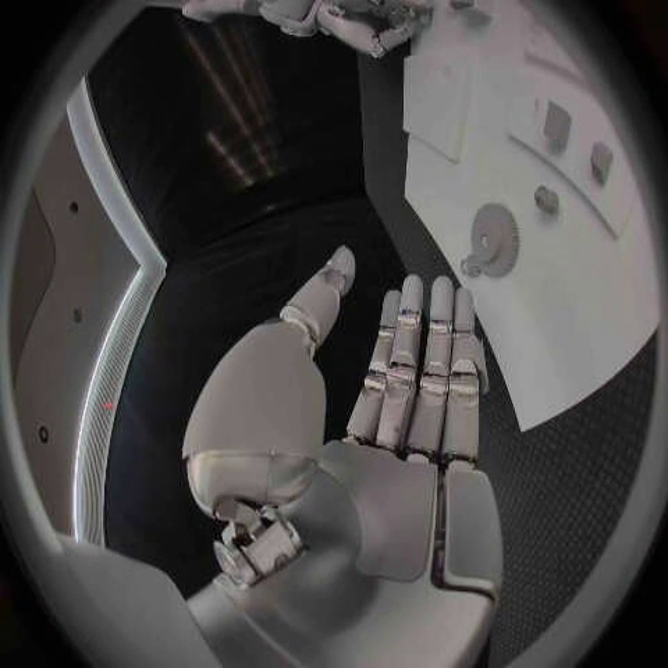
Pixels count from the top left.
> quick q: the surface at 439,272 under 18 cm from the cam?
No.
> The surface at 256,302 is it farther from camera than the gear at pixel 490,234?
Yes.
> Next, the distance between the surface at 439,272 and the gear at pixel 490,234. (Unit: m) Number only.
0.148
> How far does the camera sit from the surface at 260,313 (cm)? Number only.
79.7
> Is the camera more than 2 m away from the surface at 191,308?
No.
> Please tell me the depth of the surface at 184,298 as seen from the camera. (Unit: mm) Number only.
909
